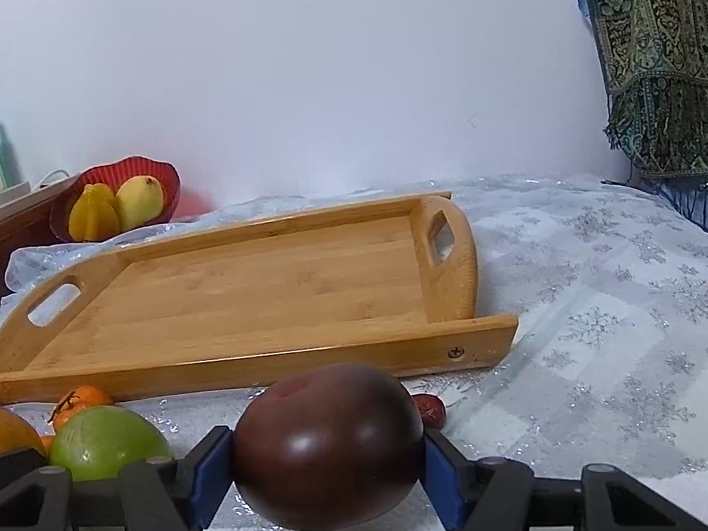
Input: If the dark purple round fruit seen at (x=330, y=445) tows the green fruit seen at (x=100, y=439) behind it, which way is the pair heading in the image, right or left?
Output: Right.
Input: Trading the positions of the green fruit seen at (x=100, y=439) and the dark purple round fruit seen at (x=330, y=445), which of them, the dark purple round fruit seen at (x=330, y=445) or the green fruit seen at (x=100, y=439), moves to the left?
Output: The dark purple round fruit.
Input: If a depth image from this camera shows near things brighter, would the green fruit seen at (x=100, y=439) appear brighter than the dark purple round fruit seen at (x=330, y=445)?
Output: No.
